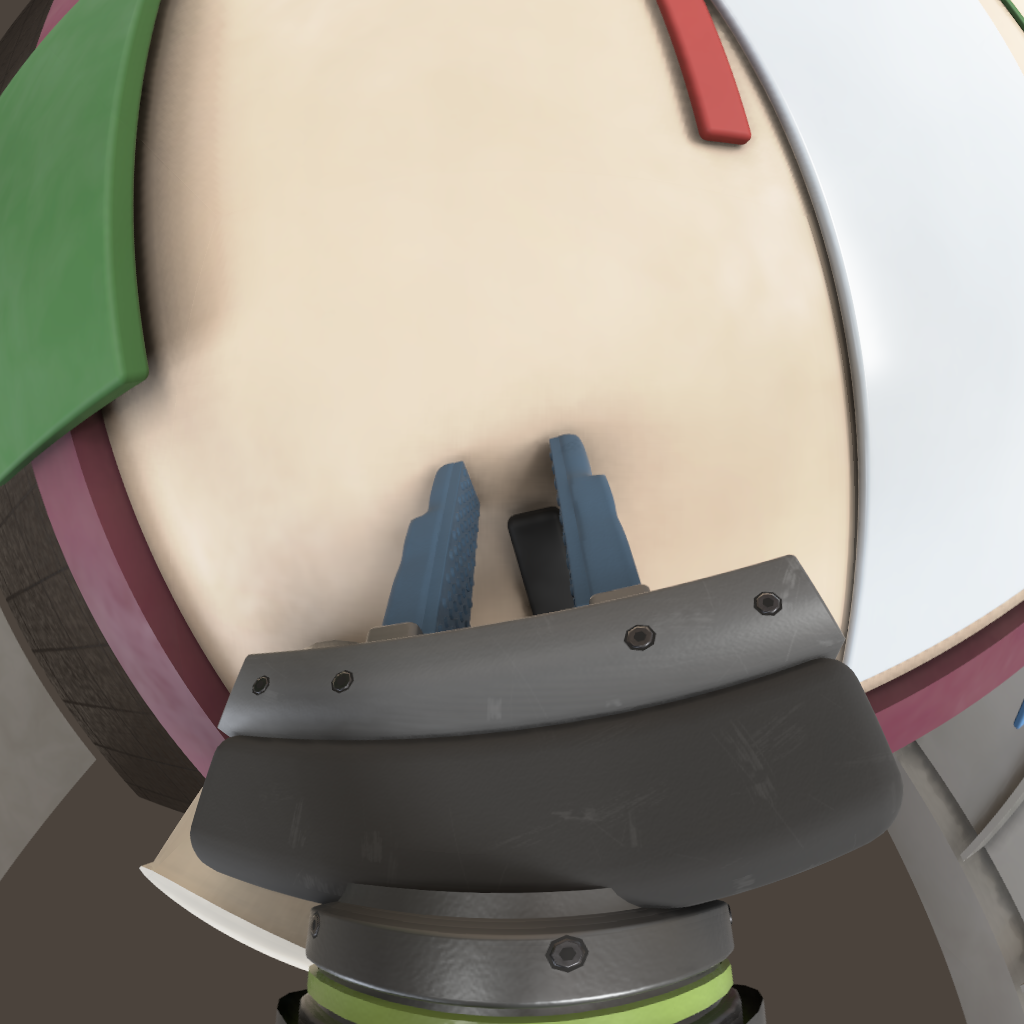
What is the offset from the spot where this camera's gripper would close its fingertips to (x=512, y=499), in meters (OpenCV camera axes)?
(0.000, 0.009, 0.007)

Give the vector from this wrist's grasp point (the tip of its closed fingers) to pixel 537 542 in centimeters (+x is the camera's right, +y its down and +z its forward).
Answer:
(0.9, 2.5, 0.2)

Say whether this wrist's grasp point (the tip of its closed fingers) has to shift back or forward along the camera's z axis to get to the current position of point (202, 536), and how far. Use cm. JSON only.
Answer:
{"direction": "forward", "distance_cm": 2.5}

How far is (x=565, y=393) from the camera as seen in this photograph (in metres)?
0.146

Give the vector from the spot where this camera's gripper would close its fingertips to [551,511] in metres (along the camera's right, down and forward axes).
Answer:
(0.014, 0.014, -0.001)

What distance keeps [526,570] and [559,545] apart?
0.052ft

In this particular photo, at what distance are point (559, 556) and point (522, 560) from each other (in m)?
0.014

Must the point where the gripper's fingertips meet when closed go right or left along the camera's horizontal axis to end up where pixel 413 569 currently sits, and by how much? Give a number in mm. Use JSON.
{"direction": "left", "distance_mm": 25}

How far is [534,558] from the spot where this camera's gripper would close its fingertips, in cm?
3.2

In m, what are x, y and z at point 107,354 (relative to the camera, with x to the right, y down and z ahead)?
(-0.154, -0.060, 0.107)

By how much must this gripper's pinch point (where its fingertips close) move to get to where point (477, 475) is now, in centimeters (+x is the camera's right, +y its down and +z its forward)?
(-1.3, 0.1, 0.5)

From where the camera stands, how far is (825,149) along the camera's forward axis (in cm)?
9.4

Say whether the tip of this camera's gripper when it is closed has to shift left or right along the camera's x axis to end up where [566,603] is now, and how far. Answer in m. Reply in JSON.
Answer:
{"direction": "right", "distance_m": 0.020}

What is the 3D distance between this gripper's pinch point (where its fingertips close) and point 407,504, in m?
0.043

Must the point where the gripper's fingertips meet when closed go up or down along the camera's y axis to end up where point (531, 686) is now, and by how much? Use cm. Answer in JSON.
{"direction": "down", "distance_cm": 3.9}

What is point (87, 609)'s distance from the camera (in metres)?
1.416

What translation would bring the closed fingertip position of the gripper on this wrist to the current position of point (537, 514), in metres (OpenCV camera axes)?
(0.009, 0.015, 0.000)

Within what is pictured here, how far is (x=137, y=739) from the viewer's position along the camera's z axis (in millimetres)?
1778

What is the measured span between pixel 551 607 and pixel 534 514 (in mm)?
38

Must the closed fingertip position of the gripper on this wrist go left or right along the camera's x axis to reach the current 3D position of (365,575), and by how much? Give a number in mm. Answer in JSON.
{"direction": "left", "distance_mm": 62}
